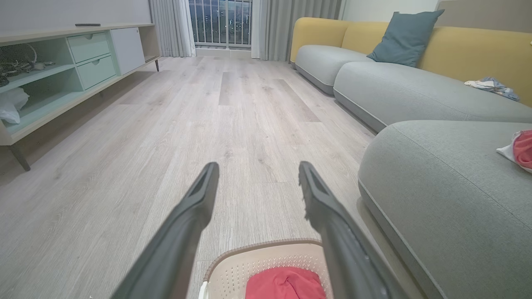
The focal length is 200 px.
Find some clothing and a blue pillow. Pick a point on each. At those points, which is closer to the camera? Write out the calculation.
Clothing: pixel (283, 283), depth ≈ 45.3 cm
Blue pillow: pixel (401, 47), depth ≈ 158.3 cm
Comparison: 45.3 < 158.3
Closer to the camera: clothing
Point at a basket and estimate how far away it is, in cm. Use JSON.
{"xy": [296, 252], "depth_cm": 47.0}
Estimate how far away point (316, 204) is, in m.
0.079
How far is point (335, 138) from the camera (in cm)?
121.1
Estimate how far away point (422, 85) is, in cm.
103.0
